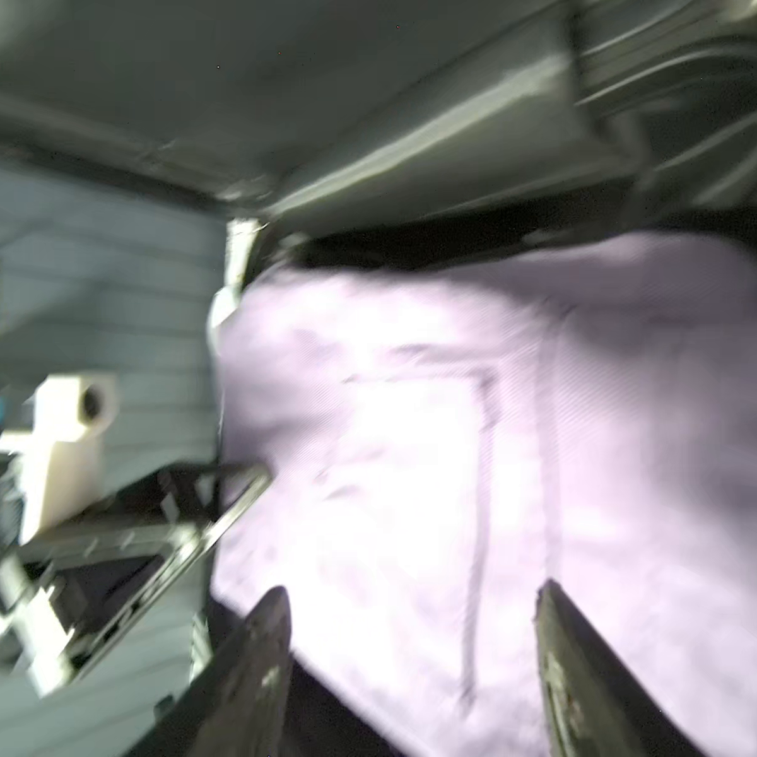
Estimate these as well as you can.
How much reach is still needed along the approach axis to get level with the purple garment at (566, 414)? Spell it out.
Answer: fifty-four millimetres
teleop check: sideways distance from claw to the purple garment? Spell it out.
Answer: fifty millimetres to the right
Vertical misalignment, gripper frame, to the purple garment: how much and which way? Spell it out.
Answer: fourteen millimetres up
